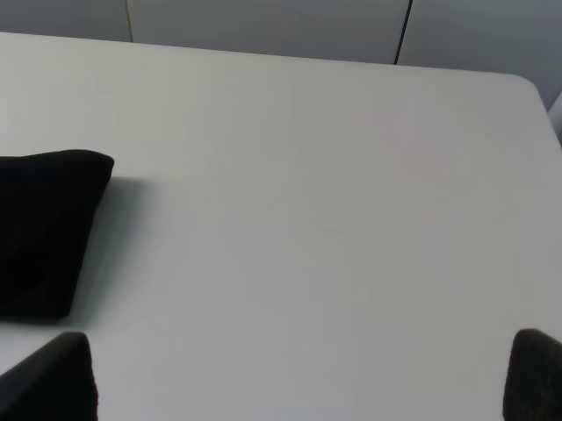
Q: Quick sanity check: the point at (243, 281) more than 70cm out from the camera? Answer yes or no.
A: No.
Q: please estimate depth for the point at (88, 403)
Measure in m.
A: About 0.124m.
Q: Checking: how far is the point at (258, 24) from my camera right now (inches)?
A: About 30.7in.
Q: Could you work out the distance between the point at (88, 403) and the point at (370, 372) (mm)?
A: About 319mm.
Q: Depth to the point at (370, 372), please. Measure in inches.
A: About 16.2in.
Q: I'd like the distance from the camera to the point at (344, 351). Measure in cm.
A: About 42.1cm.
